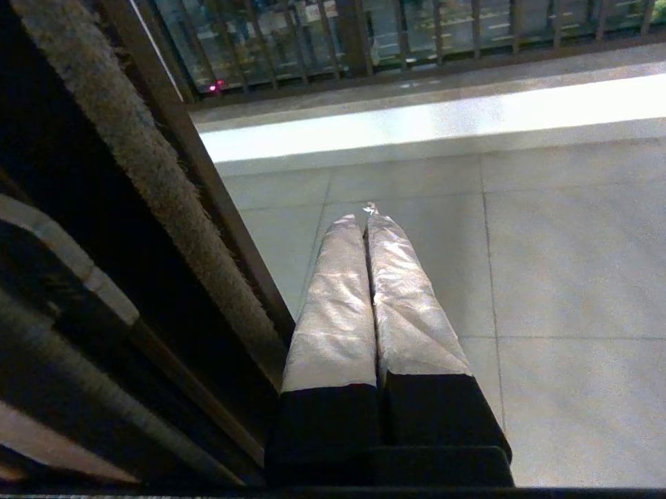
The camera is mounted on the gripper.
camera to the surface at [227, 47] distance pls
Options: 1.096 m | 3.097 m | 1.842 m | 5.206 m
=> 1.842 m
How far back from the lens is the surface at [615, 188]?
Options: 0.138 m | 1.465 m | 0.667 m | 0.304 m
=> 1.465 m
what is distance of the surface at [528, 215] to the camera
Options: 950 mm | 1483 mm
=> 1483 mm
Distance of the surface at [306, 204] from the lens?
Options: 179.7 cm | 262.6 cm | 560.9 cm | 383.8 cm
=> 179.7 cm
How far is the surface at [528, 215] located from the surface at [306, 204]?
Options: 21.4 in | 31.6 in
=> 31.6 in
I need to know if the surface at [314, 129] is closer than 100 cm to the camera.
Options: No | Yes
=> No
